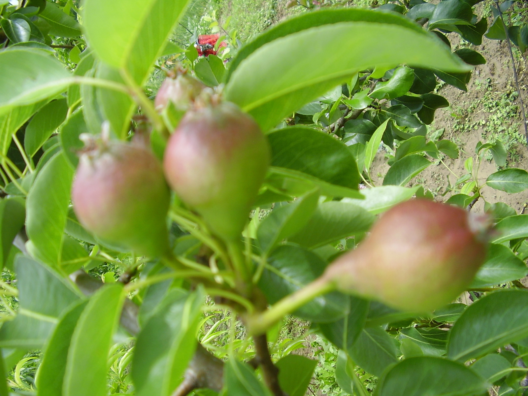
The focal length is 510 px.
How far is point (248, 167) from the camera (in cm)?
11.9
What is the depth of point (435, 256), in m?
0.108
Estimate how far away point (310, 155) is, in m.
0.172
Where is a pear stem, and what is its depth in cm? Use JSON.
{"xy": [288, 306], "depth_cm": 13.3}
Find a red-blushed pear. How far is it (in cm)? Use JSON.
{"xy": [414, 256], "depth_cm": 11.0}
